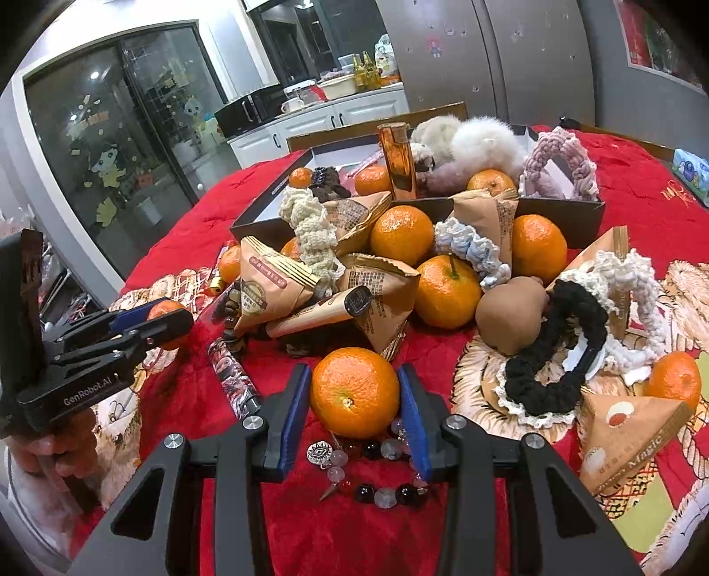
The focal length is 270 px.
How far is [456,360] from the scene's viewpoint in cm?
13.0

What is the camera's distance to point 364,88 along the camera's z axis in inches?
50.41

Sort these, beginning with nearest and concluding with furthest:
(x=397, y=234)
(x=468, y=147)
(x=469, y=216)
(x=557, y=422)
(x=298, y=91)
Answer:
1. (x=557, y=422)
2. (x=469, y=216)
3. (x=397, y=234)
4. (x=468, y=147)
5. (x=298, y=91)

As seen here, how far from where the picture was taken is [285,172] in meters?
0.312

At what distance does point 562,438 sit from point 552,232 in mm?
108

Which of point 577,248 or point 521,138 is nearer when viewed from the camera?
point 577,248

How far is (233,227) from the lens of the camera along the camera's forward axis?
233 mm

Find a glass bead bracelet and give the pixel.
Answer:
[376,460]

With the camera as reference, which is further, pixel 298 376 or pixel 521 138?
pixel 521 138

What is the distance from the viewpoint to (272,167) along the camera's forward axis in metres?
0.505

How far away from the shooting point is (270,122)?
1.492 meters

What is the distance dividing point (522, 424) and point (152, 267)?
485 millimetres

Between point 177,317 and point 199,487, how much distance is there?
13.3 centimetres

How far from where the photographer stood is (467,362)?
12.6cm

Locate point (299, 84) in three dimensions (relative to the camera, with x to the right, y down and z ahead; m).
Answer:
(-0.391, -1.574, 1.495)

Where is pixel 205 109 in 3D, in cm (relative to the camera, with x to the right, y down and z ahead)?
(-114.3, -147.7, 148.7)

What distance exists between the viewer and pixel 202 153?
159.9cm

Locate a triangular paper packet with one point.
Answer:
[629,439]

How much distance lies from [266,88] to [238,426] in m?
2.097
